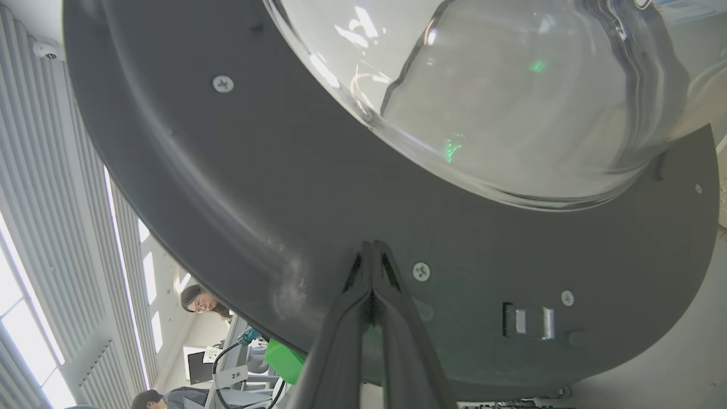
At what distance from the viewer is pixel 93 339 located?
2.648 metres

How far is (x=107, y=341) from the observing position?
2813mm

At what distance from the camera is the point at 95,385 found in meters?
2.719

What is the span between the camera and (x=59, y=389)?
222.3cm

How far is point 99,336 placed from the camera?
8.866ft

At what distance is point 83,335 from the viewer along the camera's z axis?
2.529 m

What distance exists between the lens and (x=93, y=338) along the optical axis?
104.18 inches
